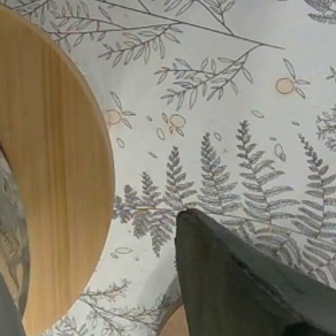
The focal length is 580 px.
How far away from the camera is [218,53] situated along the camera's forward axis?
0.302 meters

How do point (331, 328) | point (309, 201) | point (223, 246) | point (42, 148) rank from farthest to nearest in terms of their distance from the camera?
1. point (309, 201)
2. point (42, 148)
3. point (223, 246)
4. point (331, 328)

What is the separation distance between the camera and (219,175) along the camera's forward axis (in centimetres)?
31.6

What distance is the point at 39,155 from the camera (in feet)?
0.542

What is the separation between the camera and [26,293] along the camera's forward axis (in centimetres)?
16.1

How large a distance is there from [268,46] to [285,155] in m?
0.056

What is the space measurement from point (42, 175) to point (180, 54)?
0.154 metres

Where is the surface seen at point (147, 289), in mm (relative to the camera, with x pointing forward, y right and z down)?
(331, -13, 68)

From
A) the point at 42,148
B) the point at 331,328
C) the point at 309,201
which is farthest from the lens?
the point at 309,201

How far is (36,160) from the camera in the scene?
166mm

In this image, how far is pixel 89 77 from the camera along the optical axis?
304 millimetres

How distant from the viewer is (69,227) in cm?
17.0

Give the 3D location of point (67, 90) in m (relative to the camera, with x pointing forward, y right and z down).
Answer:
(0.161, -0.028, -0.022)

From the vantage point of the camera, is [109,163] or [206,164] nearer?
[109,163]

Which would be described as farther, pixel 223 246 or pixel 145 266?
pixel 145 266

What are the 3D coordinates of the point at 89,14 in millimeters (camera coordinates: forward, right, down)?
(296, -41, -80)

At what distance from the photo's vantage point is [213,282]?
0.112 m

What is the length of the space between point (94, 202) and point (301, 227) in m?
0.179

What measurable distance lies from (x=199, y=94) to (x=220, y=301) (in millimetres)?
209

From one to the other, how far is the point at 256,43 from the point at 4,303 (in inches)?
8.22

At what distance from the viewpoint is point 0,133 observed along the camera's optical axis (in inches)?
6.44

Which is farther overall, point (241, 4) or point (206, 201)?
point (206, 201)

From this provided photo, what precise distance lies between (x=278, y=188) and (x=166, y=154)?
61 mm
